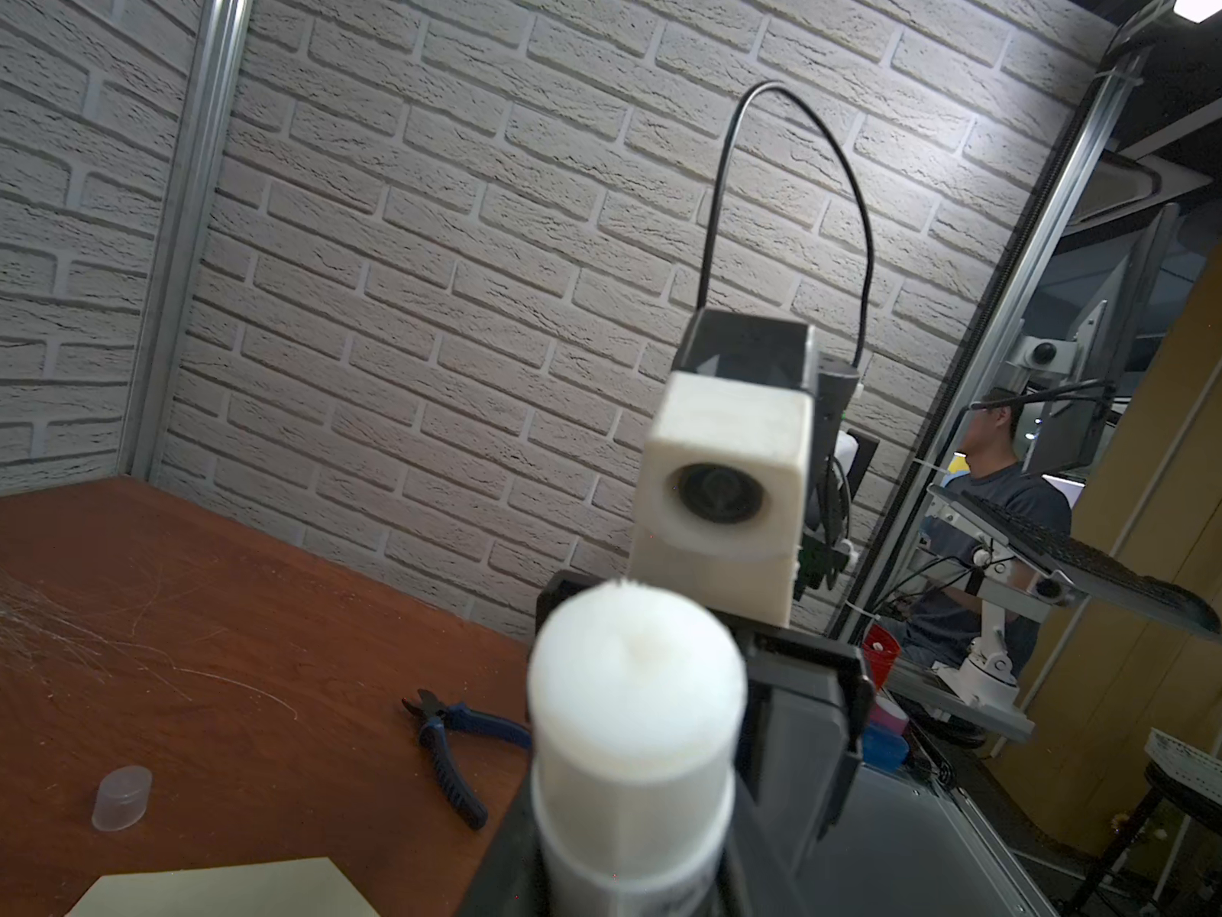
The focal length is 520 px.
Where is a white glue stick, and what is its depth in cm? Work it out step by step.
Position in the image: (636, 676)
Edge pixels: (534, 749), (734, 749)
Apparent size = 734 - 534 = 200 px
Actual size ≈ 2.2 cm
Distance = focal length * actual size / apparent size = 520 * 2.2 / 200 = 5.7 cm
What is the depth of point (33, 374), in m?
0.592
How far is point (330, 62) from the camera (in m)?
0.645
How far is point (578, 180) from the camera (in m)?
0.650
